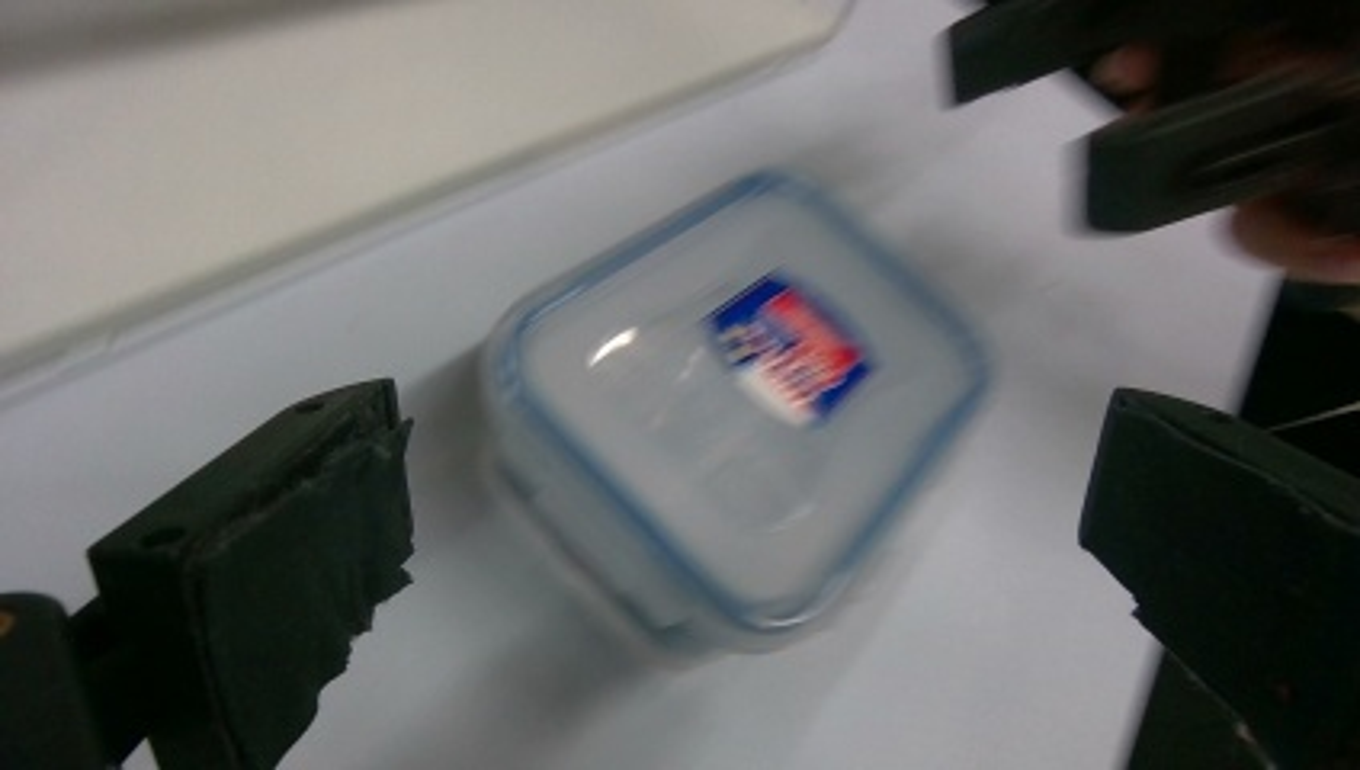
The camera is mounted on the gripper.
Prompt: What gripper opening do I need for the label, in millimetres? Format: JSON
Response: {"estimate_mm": 35}

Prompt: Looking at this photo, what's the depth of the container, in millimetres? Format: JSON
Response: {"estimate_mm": 158}

